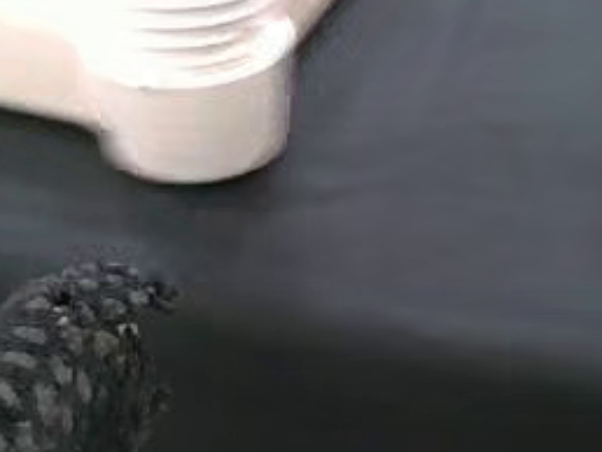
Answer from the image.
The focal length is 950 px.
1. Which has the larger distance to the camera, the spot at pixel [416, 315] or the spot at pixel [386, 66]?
spot at pixel [386, 66]
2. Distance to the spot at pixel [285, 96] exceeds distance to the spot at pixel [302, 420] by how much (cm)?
5
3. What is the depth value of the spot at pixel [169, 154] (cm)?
26
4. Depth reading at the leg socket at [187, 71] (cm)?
24
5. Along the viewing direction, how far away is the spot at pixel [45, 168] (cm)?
27
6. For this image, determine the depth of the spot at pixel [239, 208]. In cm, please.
26
